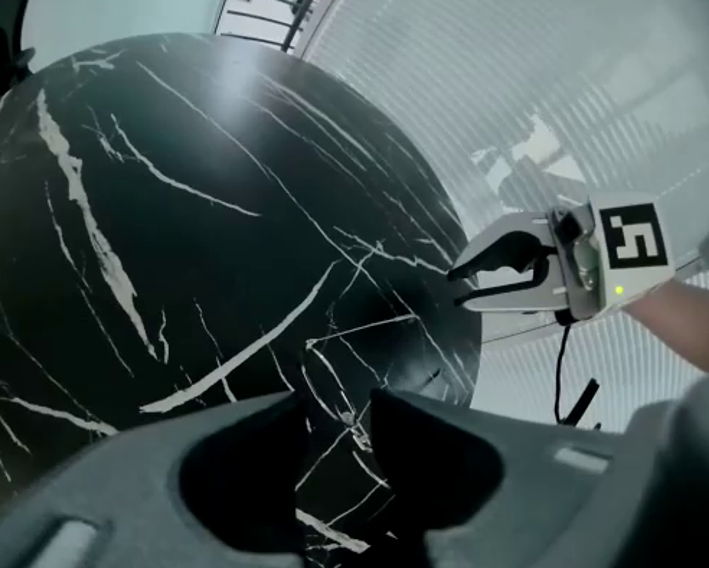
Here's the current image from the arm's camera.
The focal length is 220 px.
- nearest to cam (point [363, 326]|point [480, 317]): point [363, 326]
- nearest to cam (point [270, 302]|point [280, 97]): point [270, 302]
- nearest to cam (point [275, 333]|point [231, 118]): point [275, 333]
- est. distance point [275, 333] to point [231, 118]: 243 millimetres
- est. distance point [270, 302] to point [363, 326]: 85 millimetres
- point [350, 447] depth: 144 millimetres
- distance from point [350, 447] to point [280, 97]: 434 millimetres
